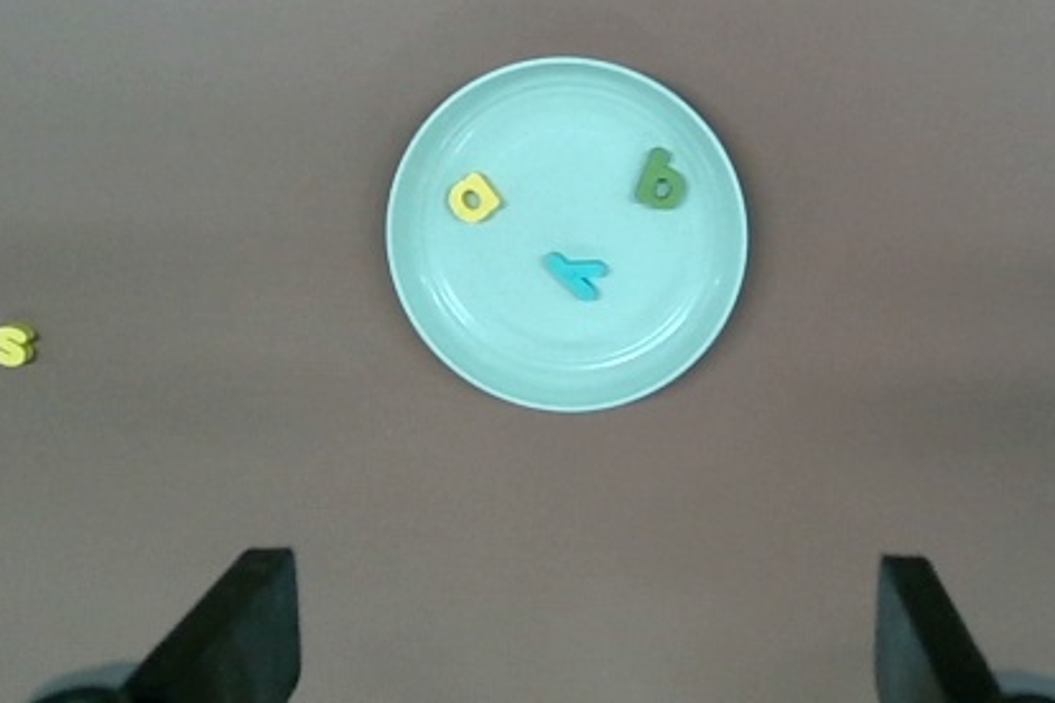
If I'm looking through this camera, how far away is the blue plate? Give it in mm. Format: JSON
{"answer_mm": 556}
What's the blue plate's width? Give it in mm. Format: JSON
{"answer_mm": 197}
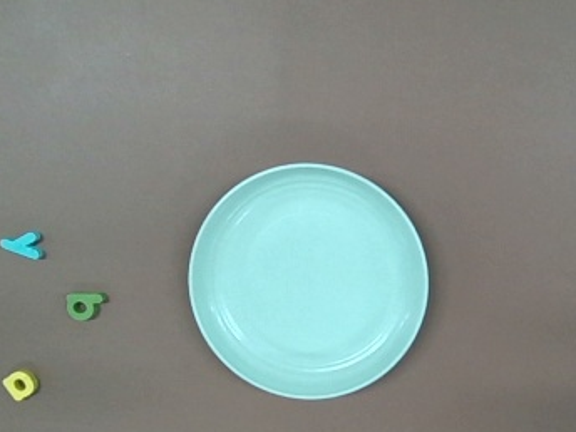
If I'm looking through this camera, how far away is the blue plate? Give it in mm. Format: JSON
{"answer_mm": 550}
